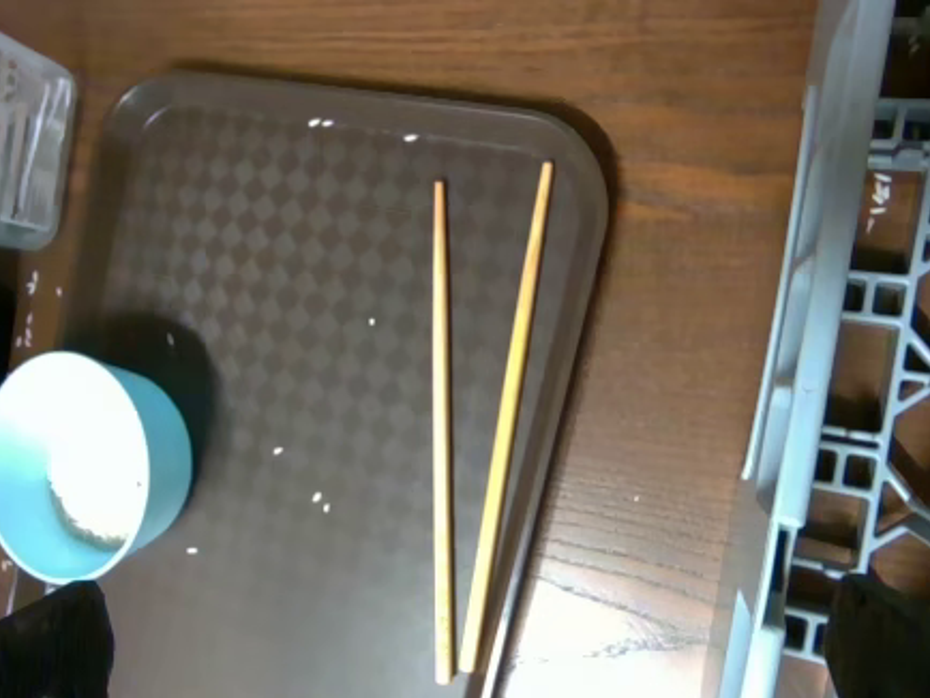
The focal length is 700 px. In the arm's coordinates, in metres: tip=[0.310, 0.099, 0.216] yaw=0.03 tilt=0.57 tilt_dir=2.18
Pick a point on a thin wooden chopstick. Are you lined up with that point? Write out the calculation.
Thin wooden chopstick: pixel (496, 489)
Going straight down, the gripper lands at: (645, 481)
Offset right in the picture ≈ -0.067 m
Offset up in the picture ≈ -0.007 m
Picture right, in the arm's axes = (cos(yaw), sin(yaw)) = (cos(0.03), sin(0.03)) = (1.000, 0.030)
Picture up, in the arm's axes = (-sin(yaw), cos(yaw)) = (-0.030, 1.000)
Move = offset right × picture right + offset up × picture up = -0.067 × (1.000, 0.030) + (-0.007) × (-0.030, 1.000) = (-0.067, -0.009) m
New position = tip + move = (0.310, 0.099) + (-0.067, -0.009) = (0.243, 0.090) m
Length of the move = √((-0.067)² + (-0.009)²) = 0.068 m
Lined up (within 0.02 m)? 0.068 ≥ 0.02, so no
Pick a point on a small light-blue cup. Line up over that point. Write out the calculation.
Small light-blue cup: pixel (67, 395)
Going straight down, the gripper lands at: (645, 481)
Offset right in the picture ≈ -0.306 m
Offset up in the picture ≈ 0.036 m
Picture right, in the arm's axes = (cos(yaw), sin(yaw)) = (cos(0.03), sin(0.03)) = (1.000, 0.030)
Picture up, in the arm's axes = (-sin(yaw), cos(yaw)) = (-0.030, 1.000)
Move = offset right × picture right + offset up × picture up = -0.306 × (1.000, 0.030) + 0.036 × (-0.030, 1.000) = (-0.307, 0.027) m
New position = tip + move = (0.310, 0.099) + (-0.307, 0.027) = (0.003, 0.126) m
Length of the move = √((-0.307)² + 0.027²) = 0.308 m
Lined up before the move (within 0.02 m)? 0.308 ≥ 0.02, so no
